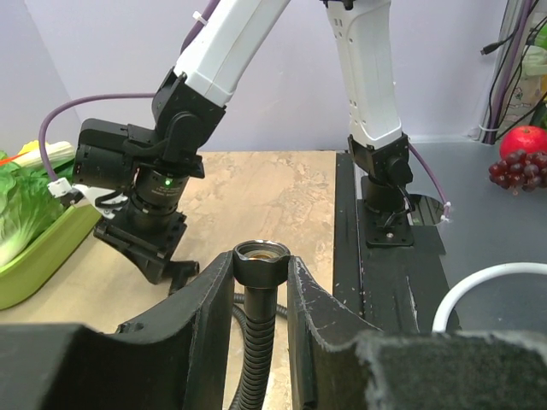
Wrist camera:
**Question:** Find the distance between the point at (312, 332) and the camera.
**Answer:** approximately 6.9 cm

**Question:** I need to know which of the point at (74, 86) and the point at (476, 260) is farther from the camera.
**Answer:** the point at (74, 86)

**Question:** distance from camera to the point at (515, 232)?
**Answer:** approximately 50.5 cm

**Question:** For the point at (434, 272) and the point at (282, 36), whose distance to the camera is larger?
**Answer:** the point at (282, 36)

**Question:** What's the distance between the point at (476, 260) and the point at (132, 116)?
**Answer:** approximately 84.9 cm

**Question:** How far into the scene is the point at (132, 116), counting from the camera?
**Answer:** approximately 88.0 cm

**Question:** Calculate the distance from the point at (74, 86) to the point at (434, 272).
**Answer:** approximately 94.1 cm

